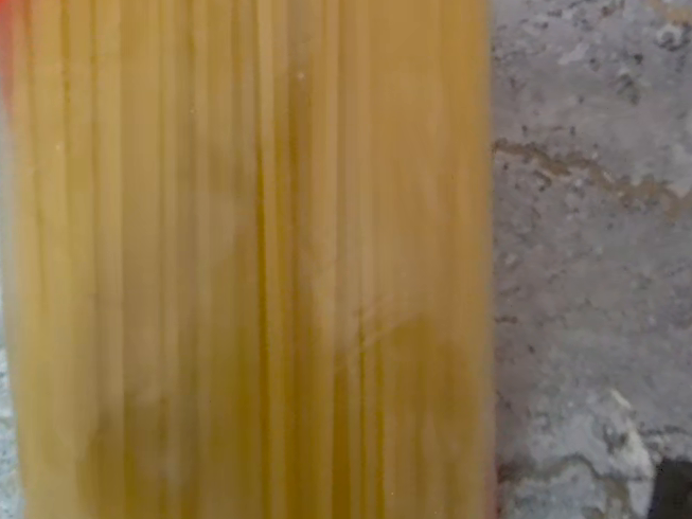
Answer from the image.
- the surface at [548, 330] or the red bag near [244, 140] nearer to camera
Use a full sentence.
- Of the surface at [548, 330] and the red bag near [244, 140], the shallower in depth is the red bag near [244, 140].
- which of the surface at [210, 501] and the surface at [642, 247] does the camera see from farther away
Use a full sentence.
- Of the surface at [210, 501] and the surface at [642, 247], the more distant from the viewpoint is the surface at [642, 247].
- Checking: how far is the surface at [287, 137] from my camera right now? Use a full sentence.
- The camera is separated from the surface at [287, 137] by 9.0 cm.
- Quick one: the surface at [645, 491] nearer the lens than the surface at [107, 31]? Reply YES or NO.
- NO
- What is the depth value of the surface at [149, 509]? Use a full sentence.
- The surface at [149, 509] appears at a camera distance of 9.8 cm.
